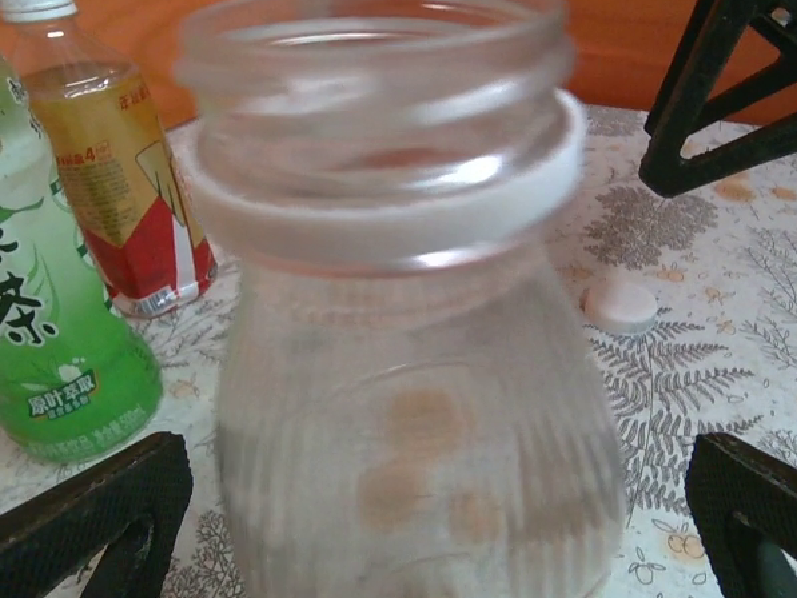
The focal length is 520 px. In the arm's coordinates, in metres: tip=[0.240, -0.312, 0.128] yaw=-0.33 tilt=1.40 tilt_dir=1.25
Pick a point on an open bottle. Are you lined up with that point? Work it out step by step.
Open bottle: pixel (401, 295)
Spot straight below the gripper: below the picture
Error right in the picture ≈ -0.027 m
Error up in the picture ≈ 0.199 m
Picture right, in the arm's axes = (cos(yaw), sin(yaw)) = (cos(-0.33), sin(-0.33)) = (0.946, -0.324)
Picture up, in the arm's axes = (-sin(yaw), cos(yaw)) = (0.324, 0.946)
Move = error right × picture right + error up × picture up = -0.027 × (0.946, -0.324) + 0.199 × (0.324, 0.946) = (0.039, 0.197) m
Target = tip + move = (0.240, -0.312) + (0.039, 0.197) = (0.279, -0.115) m
Distance to move = √(0.039² + 0.197²) = 0.201 m
Lined up (within 0.02 m)? 0.201 ≥ 0.02, so no
